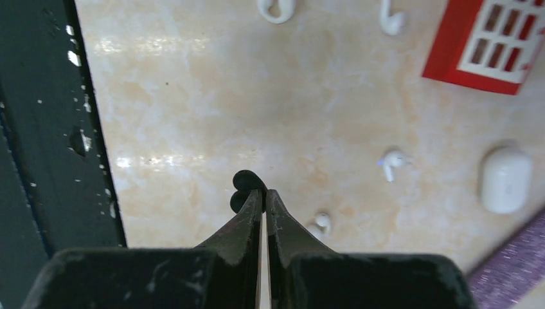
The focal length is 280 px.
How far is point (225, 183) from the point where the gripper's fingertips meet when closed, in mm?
103

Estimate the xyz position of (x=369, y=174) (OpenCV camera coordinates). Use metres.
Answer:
(0.090, 0.017, 0.258)

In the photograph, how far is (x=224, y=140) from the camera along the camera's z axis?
0.232 meters

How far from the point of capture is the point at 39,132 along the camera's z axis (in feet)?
0.691

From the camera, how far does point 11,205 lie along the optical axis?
8.82 inches

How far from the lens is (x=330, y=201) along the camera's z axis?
264 millimetres

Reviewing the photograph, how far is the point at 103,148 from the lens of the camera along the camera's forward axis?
22.2 cm

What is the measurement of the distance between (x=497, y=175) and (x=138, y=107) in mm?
317

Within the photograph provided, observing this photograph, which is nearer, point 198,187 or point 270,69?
point 270,69

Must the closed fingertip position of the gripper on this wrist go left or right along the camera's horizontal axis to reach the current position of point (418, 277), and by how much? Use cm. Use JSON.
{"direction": "right", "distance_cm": 2.1}

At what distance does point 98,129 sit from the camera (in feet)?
0.709

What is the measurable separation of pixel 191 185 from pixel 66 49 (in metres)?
0.134

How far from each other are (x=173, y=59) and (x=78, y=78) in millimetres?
70

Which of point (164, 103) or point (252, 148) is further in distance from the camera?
point (252, 148)

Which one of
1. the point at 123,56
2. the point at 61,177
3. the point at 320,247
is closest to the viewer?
the point at 320,247

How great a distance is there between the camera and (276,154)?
0.241 metres

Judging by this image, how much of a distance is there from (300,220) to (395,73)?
0.507 feet

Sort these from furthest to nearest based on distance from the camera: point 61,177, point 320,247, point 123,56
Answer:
point 61,177 → point 123,56 → point 320,247

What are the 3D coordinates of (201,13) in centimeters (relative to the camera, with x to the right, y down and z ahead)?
(-5.1, -10.2, 19.7)

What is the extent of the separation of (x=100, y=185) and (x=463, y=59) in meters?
0.298

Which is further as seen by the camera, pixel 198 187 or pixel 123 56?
pixel 198 187

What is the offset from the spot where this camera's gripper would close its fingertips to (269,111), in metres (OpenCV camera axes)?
(0.001, -0.058, 0.078)

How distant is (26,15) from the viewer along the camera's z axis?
0.184 meters

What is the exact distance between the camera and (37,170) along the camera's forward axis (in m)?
0.220

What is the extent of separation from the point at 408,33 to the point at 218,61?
151mm

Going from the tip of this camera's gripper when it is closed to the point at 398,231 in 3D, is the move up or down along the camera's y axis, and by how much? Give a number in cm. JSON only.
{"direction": "down", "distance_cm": 5.7}

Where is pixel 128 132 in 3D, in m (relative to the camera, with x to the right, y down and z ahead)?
(-0.115, -0.019, 0.220)
